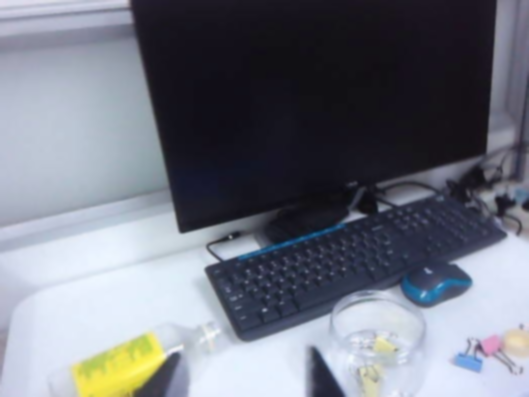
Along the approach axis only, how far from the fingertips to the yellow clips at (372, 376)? About 25.8cm
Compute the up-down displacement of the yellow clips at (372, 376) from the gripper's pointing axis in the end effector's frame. Down by 33.6cm
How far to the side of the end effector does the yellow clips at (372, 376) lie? Right by 9.1cm
